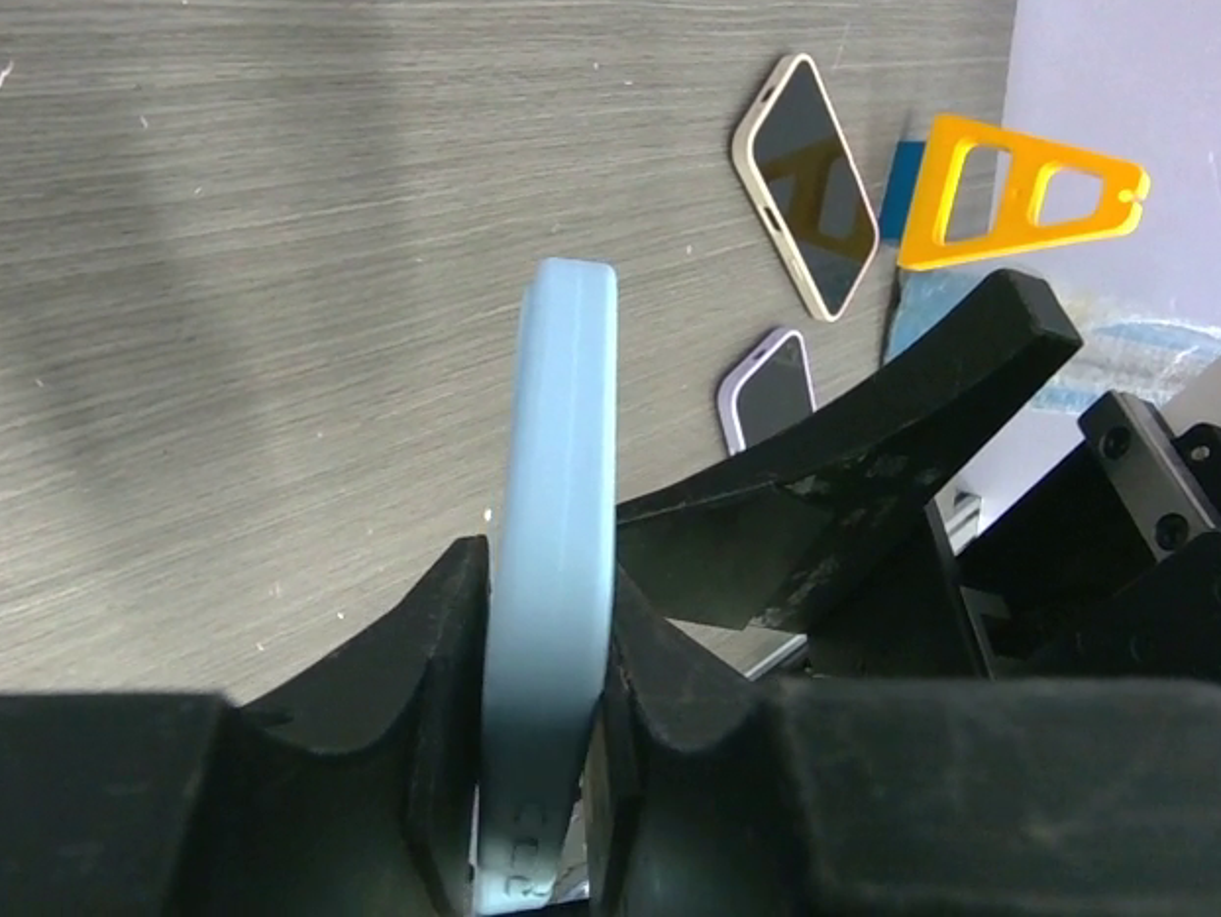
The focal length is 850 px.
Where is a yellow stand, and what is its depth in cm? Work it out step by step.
Pixel: (1041, 156)
Endpoints: (915, 187), (1107, 237)
Size in pixels = sqrt((1107 - 915)^2 + (237 - 187)^2) = 198 px
True size ≈ 11.5 cm
Distance = focal length * true size / size in pixels = 850 * 11.5 / 198 = 49.4 cm
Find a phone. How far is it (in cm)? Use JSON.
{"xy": [794, 160], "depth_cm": 46.6}
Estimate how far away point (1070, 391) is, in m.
0.540
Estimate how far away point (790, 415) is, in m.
0.523
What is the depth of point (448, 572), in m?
0.120
